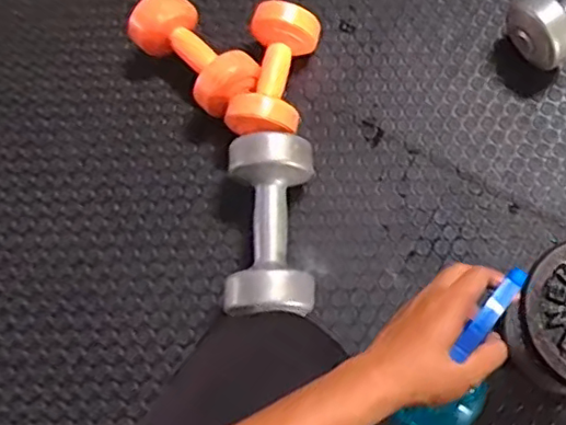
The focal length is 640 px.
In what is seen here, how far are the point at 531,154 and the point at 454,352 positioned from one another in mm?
373

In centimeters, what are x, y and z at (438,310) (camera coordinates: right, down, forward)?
(12.3, 7.7, 49.7)

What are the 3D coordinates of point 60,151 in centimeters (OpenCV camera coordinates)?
(-26.9, -8.0, 87.4)

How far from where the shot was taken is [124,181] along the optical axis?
860 millimetres

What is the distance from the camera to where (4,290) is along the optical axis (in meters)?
0.839

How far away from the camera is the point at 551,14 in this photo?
716 millimetres

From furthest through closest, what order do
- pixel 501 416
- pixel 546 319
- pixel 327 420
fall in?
pixel 501 416
pixel 546 319
pixel 327 420

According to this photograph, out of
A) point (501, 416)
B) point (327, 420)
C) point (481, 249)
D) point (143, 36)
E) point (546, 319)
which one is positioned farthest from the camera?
point (143, 36)

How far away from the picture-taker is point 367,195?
2.588 ft

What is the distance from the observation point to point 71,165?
0.871 metres

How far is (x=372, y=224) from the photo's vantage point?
775 millimetres

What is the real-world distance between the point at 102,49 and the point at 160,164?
0.620 ft

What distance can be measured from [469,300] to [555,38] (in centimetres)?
39.8

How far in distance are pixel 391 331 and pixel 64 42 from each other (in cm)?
63.7

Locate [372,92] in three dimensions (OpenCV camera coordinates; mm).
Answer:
(119, -157, 824)

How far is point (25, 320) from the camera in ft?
2.702

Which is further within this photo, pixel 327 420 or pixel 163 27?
pixel 163 27

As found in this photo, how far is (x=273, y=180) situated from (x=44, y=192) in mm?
300

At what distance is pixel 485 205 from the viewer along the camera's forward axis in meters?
0.759

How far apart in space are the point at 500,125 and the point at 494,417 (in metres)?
0.347

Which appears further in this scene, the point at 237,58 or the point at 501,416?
the point at 237,58

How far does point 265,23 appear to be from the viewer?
801 mm

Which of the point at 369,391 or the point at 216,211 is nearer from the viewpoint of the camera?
the point at 369,391
